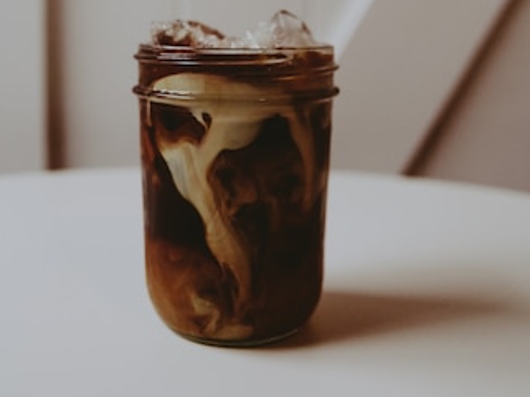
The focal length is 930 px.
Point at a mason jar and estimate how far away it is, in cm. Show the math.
Pixel: (233, 187)
Edges: (233, 343), (236, 52)
Apparent span = sqrt((236 - 233)^2 + (343 - 52)^2) = 291 px
Actual span: about 11.2 cm
Depth = focal length * actual span / apparent span = 930 * 11.2 / 291 = 35.8 cm
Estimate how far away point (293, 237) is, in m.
0.36
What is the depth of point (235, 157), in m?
0.35
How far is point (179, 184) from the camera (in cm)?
36.4
